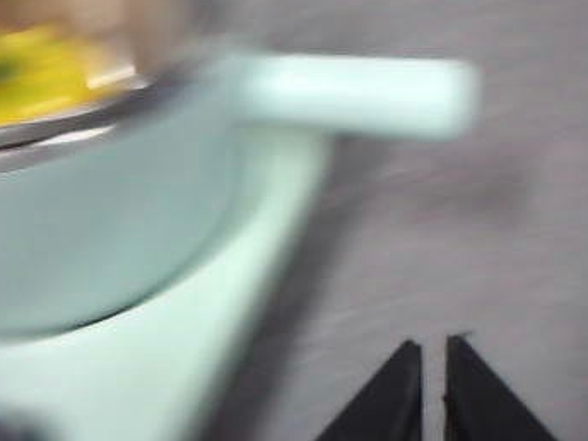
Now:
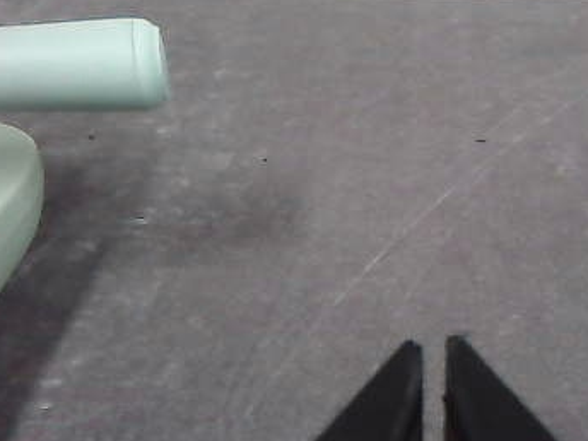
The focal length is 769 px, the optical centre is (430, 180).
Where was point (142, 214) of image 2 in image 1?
[399, 165]
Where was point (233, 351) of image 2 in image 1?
[471, 333]
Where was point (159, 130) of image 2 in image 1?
hidden
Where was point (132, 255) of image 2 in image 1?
[388, 209]
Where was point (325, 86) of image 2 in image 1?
[567, 30]
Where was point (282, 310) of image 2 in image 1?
[514, 298]
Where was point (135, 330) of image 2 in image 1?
[392, 292]
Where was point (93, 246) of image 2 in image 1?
[356, 193]
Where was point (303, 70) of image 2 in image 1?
[546, 5]
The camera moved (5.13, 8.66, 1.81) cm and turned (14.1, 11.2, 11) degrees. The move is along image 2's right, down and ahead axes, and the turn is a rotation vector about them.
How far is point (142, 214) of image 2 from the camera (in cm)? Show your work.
In image 1: (399, 165)
Lens distortion: small
Corrected for the turn = (399, 165) rotated by (-14.1, -11.2, -11) degrees = (259, 381)
Shift in y = 381 − 214 = 167 px
Pixels from centre = 381 − 180 = 201 px
Depth = (focal length × move down − pixels from centre × move ahead) / shift = (769 × 8.66 − 201 × 1.81) / 167 = (6659.54 − 363.81) / 167 = 6295.73 / 167 = 37.7 cm
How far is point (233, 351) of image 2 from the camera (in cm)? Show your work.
In image 1: (471, 333)
Lens distortion: small
Corrected for the turn = (471, 333) rotated by (-14.1, -11.2, -11) degrees = (368, 548)
Shift in y = 548 − 351 = 197 px
Pixels from centre = 548 − 180 = 368 px
Depth = (focal length × move down − pixels from centre × move ahead) / shift = (769 × 8.66 − 368 × 1.81) / 197 = (6659.54 − 666.08) / 197 = 5993.46 / 197 = 30.4 cm
